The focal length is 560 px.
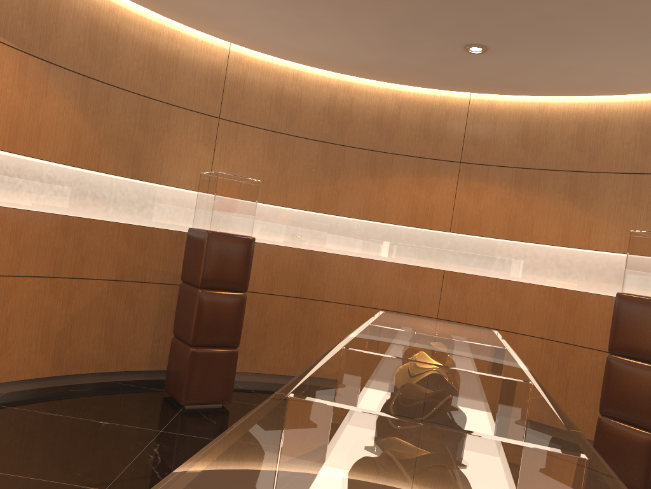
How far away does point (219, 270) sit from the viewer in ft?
15.5

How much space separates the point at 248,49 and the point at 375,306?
2941 millimetres

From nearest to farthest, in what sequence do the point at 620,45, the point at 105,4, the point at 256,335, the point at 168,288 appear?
the point at 620,45 < the point at 105,4 < the point at 168,288 < the point at 256,335

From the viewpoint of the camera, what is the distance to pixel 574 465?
922 mm

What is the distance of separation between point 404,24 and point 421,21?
0.48 feet

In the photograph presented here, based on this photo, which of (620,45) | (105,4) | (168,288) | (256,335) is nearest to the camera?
(620,45)

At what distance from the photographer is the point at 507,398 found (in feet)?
4.39

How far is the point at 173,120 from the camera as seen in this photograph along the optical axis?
525 cm

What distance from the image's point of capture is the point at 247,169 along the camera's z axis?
571cm

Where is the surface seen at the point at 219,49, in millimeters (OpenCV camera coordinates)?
(-1033, -1884, 5468)

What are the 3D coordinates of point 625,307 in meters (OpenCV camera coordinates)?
(2.32, 0.49, 4.37)

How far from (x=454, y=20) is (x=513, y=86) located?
1.53 meters

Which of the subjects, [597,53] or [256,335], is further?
[256,335]

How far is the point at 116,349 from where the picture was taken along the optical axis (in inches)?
201

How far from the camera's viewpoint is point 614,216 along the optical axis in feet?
17.3

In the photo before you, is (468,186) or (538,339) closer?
(538,339)

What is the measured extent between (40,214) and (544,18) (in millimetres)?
4037

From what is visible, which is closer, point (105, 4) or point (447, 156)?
point (105, 4)

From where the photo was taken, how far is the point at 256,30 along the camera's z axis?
4.99 meters

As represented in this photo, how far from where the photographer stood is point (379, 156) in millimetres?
6034

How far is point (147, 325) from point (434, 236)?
303 cm

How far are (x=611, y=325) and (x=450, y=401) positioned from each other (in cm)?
379

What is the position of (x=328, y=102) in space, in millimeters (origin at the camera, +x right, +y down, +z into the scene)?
(30, -1501, 5955)
